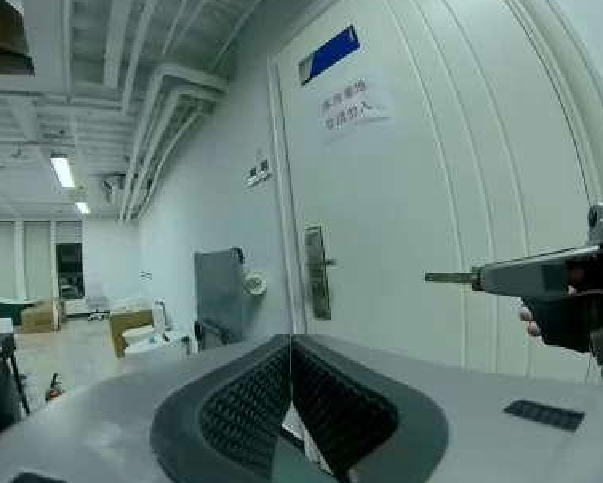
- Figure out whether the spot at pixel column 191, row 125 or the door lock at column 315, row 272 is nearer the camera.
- the door lock at column 315, row 272
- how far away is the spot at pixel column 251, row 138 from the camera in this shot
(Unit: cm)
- 121 centimeters
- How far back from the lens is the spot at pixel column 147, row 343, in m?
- 2.19 meters
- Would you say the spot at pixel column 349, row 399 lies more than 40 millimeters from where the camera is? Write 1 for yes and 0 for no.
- 1
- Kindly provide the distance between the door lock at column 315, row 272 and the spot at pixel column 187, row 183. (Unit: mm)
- 1705 millimeters
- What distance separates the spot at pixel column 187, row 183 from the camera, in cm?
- 202 centimeters
